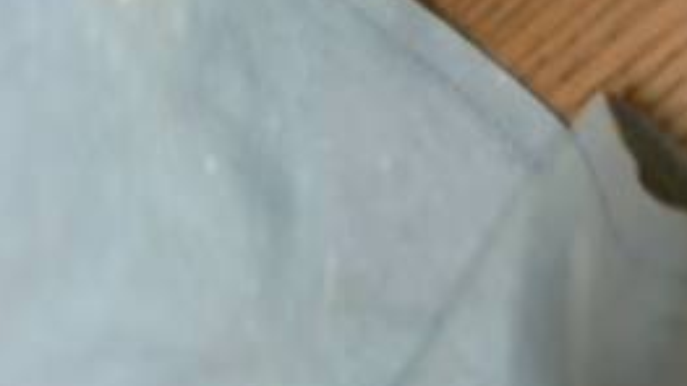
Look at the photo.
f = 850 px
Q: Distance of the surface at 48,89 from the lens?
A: 230 millimeters
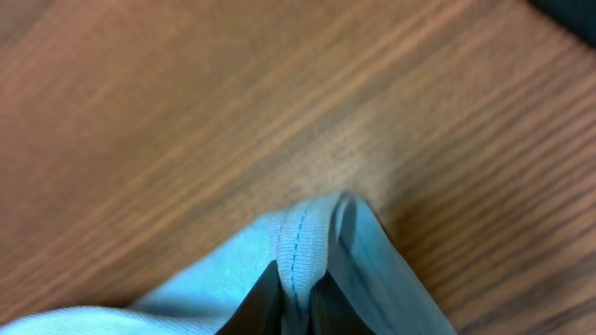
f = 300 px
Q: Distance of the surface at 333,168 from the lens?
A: 114 millimeters
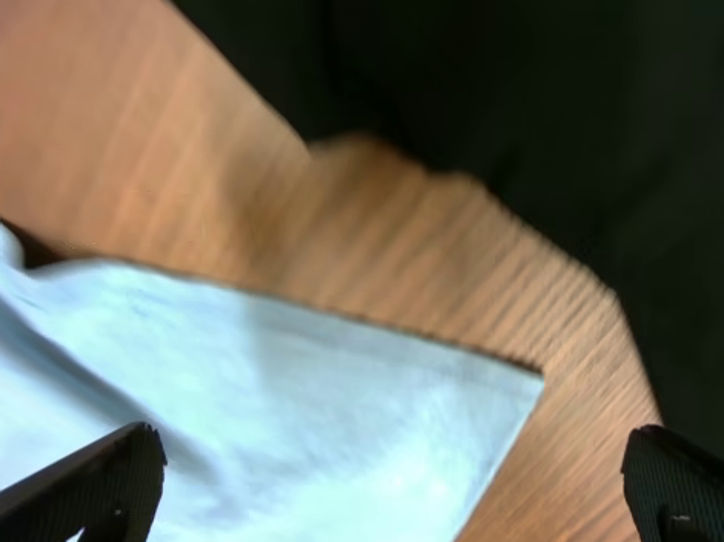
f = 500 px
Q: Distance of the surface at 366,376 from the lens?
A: 185 millimeters
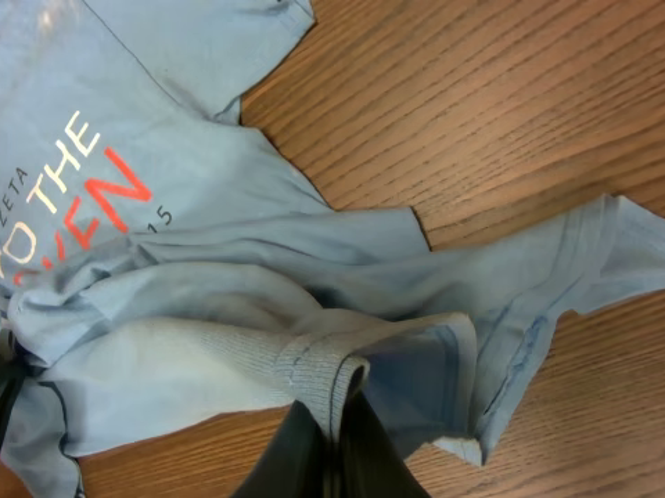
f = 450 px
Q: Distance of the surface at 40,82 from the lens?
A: 365 millimeters
